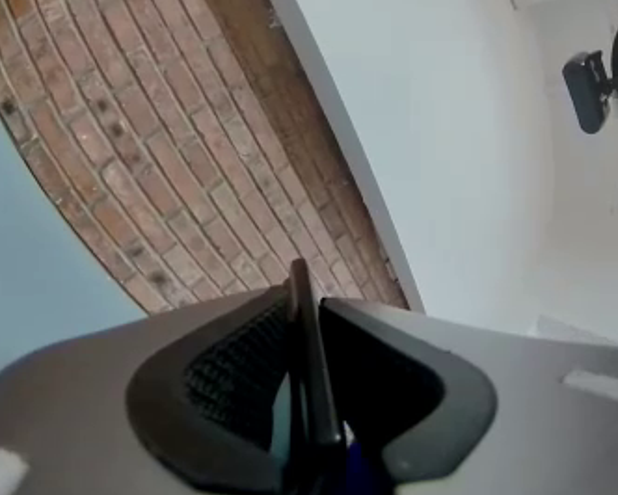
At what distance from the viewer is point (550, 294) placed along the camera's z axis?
5.774 feet

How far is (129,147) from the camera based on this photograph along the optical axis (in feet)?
1.69

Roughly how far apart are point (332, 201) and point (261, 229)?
23.6 cm

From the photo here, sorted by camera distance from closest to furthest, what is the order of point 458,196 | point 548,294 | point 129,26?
1. point 129,26
2. point 458,196
3. point 548,294

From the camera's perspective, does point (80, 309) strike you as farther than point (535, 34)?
No

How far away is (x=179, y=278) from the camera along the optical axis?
2.252 feet

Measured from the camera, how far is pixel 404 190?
784mm

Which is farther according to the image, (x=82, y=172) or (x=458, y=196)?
(x=458, y=196)

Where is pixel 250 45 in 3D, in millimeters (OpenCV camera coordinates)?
(-146, -482, 554)

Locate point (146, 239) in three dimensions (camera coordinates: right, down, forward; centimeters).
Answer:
(-37.4, -0.3, 60.9)

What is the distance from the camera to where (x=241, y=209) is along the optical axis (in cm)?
70.5

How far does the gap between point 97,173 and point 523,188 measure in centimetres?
175.3

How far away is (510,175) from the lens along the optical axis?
114.5 centimetres

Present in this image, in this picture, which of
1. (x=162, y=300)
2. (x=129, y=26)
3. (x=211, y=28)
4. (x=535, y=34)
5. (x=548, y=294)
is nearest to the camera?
(x=129, y=26)

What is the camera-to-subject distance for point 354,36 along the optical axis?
53.7cm

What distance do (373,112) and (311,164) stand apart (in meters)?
0.23

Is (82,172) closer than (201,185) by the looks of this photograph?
Yes

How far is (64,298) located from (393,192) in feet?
2.59

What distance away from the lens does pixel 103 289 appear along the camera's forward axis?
0.55 m

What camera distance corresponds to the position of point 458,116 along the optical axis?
2.695ft

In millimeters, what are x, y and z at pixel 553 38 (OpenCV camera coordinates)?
(1418, -1038, 986)

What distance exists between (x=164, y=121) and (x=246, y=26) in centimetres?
31.2

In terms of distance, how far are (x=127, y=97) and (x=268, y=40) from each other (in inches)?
14.78
